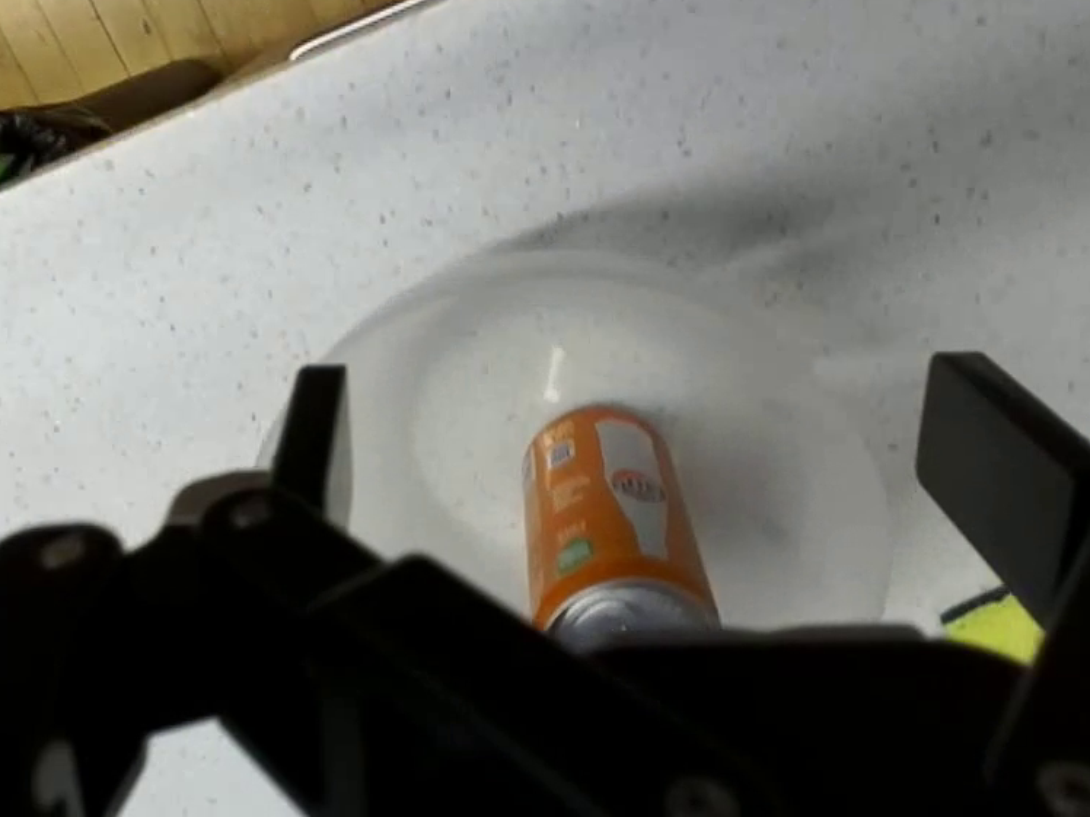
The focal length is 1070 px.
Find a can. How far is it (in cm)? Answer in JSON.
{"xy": [618, 571], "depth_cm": 29.6}
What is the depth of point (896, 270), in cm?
37.9
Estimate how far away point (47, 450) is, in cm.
42.6
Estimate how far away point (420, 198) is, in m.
0.38
